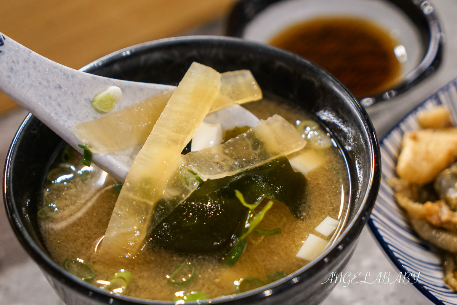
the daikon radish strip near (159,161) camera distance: 18cm
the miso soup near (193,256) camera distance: 18cm
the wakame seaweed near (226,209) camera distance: 18cm
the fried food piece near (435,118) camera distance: 26cm
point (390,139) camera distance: 26cm
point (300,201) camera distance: 19cm
